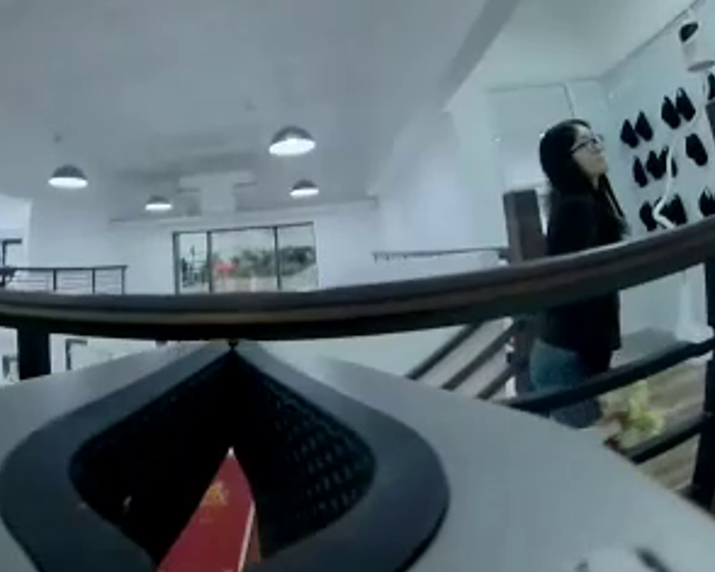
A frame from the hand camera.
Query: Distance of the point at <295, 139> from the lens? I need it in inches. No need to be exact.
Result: 147
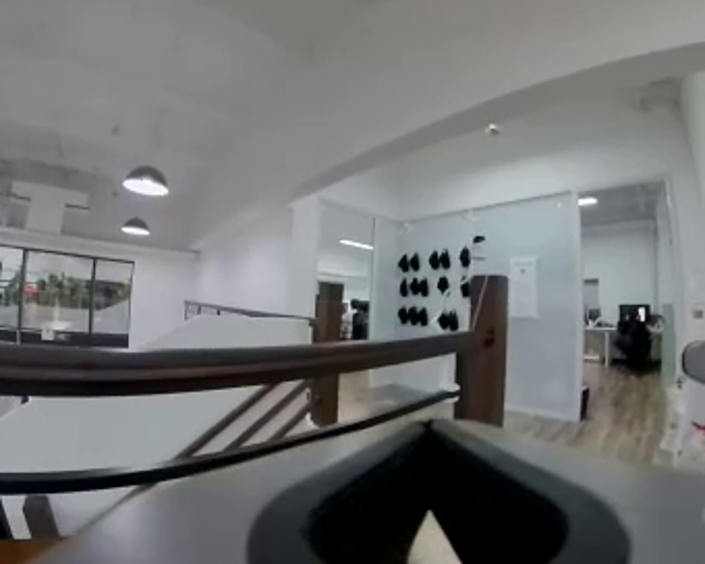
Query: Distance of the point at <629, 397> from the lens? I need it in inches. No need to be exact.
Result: 107
